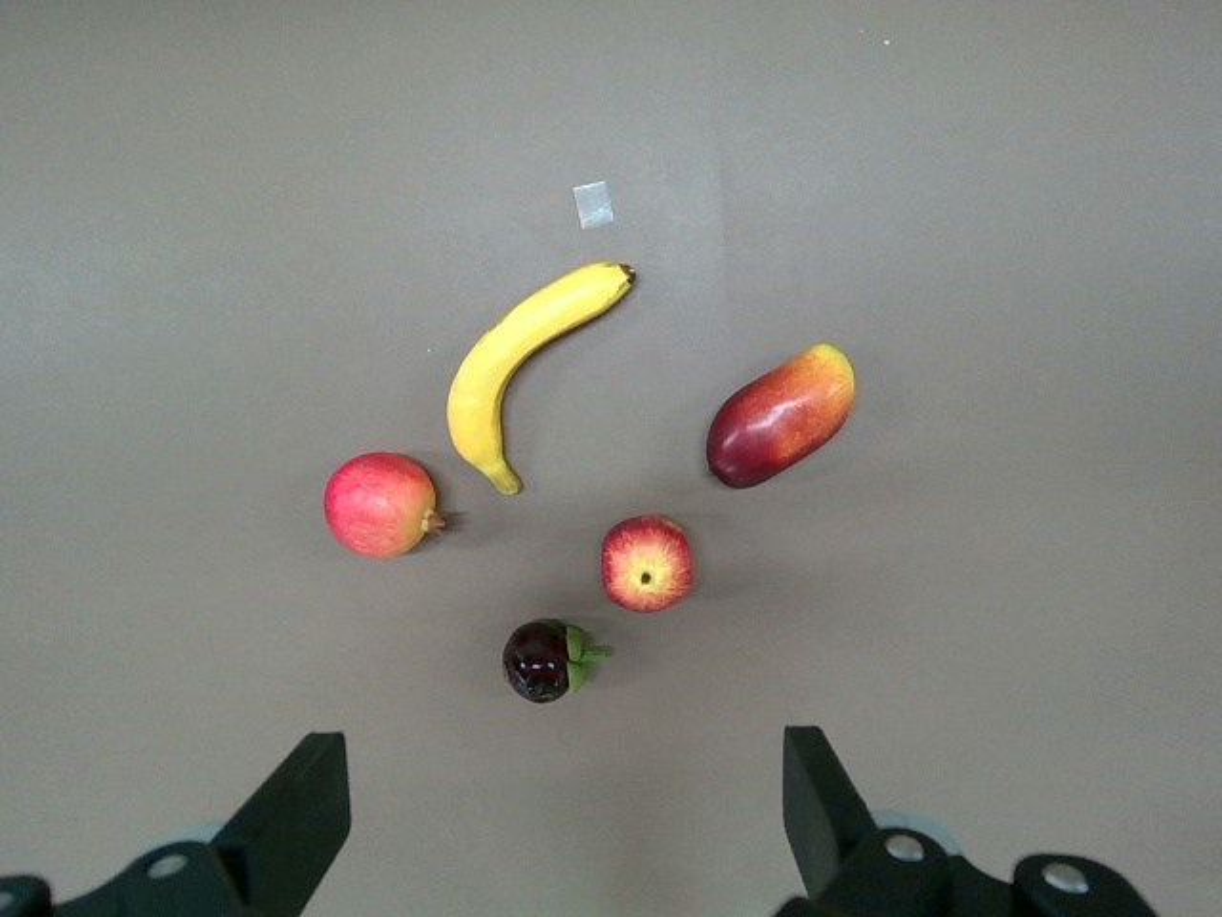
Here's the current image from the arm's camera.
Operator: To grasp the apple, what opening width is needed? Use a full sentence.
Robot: To fit around the apple, the fingers should spread 2.5 inches.
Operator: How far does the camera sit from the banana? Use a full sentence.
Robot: From the viewpoint of this photo, the banana is 20.5 inches away.
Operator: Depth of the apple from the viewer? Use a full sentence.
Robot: The apple lies at roughly 20.5 inches from the camera.
